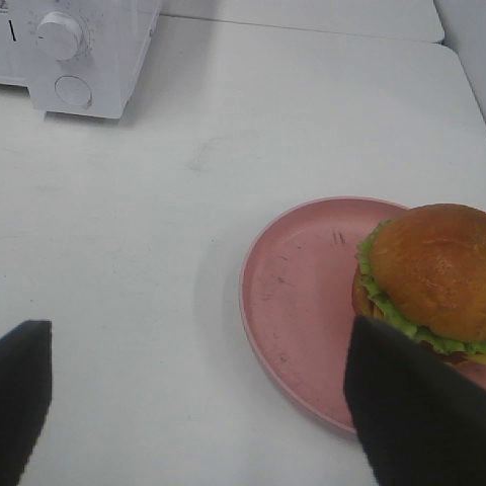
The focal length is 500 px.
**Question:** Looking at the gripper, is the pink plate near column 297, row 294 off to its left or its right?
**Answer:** right

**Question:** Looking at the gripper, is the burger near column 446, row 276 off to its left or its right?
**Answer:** right

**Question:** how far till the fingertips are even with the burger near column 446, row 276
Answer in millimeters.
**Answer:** 181

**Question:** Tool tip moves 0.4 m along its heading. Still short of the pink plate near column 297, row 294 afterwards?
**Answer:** No

